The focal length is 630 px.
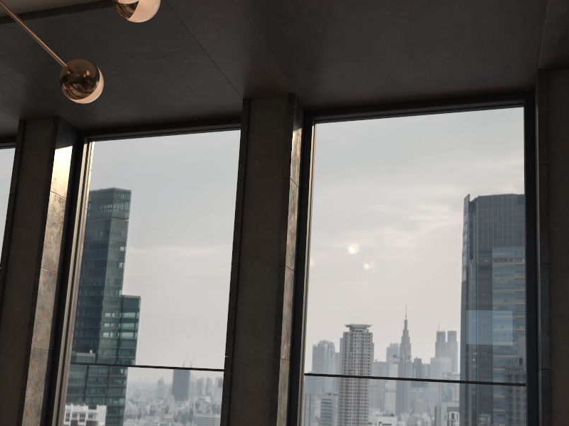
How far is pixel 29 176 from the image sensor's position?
4951 millimetres

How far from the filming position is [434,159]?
4293mm

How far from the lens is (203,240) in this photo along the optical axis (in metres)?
4.65

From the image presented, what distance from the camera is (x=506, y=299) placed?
3.90 meters

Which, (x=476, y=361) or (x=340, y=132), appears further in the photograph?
(x=340, y=132)

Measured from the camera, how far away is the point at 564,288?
3566mm

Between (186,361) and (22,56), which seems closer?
(22,56)

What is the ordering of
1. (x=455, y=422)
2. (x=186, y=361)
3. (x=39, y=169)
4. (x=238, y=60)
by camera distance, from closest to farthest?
(x=455, y=422) → (x=238, y=60) → (x=186, y=361) → (x=39, y=169)

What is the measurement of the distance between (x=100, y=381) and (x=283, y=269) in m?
1.71

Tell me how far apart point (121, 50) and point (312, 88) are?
125cm

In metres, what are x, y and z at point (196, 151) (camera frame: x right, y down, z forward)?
(-0.67, -0.47, 4.87)

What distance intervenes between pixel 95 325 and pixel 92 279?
1.21 ft

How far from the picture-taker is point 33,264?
4.71m

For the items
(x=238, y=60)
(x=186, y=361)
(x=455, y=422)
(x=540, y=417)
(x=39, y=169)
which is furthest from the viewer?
(x=39, y=169)

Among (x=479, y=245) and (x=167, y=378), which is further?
(x=167, y=378)

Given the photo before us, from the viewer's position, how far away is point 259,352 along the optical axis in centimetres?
399

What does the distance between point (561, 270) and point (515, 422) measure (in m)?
0.95

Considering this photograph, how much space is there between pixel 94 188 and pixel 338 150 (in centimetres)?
199

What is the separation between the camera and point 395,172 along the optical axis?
14.3 ft

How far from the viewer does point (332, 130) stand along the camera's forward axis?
180 inches

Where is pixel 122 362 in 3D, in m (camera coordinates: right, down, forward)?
(-1.21, 1.11, 4.56)

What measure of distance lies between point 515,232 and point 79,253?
3225 mm

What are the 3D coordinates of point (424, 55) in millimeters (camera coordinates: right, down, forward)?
(828, -926, 3860)
